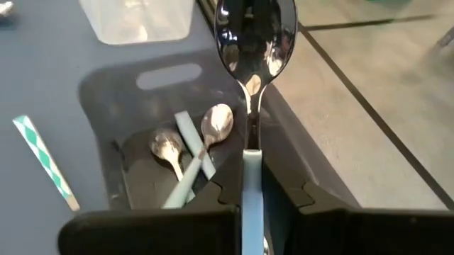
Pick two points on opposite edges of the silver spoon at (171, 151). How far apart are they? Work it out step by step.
Real span ~ 2.3 cm
Opposite edges: (164, 159), (182, 142)
Apparent span = sqrt((182 - 164)**2 + (159 - 142)**2) = 25 px
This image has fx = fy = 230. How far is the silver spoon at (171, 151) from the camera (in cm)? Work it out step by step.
Distance = focal length * real span / apparent span = 230 * 2.3 / 25 = 21.2 cm
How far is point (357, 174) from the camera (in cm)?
122.1
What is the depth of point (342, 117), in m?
1.44
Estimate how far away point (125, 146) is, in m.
0.23
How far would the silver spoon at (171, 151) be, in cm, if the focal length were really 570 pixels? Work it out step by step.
Distance = focal length * real span / apparent span = 570 * 2.3 / 25 = 52.4 cm
